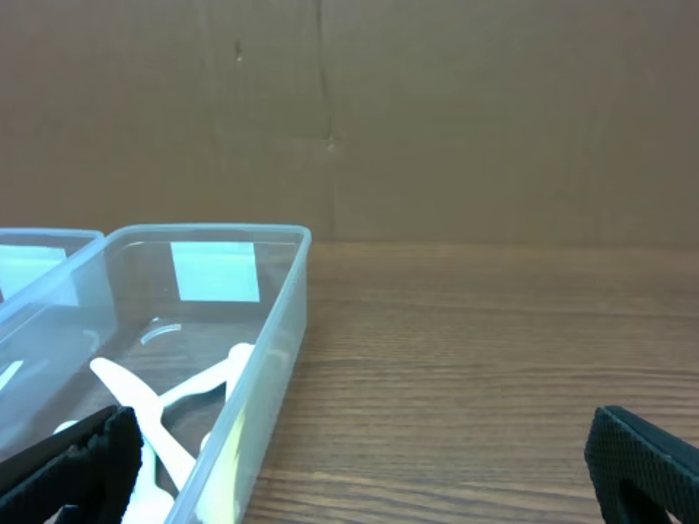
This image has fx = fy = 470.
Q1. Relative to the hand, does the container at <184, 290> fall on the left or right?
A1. left

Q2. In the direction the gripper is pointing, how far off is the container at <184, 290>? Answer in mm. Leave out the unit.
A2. 338

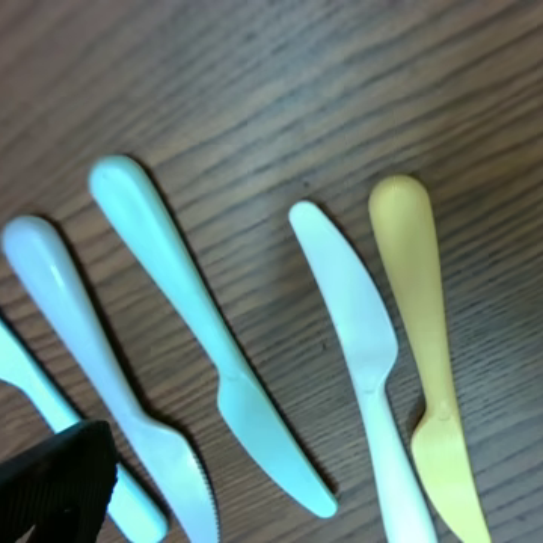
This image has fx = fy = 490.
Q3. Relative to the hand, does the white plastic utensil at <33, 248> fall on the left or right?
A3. left

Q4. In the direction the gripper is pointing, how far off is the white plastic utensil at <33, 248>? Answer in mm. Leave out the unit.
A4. 101

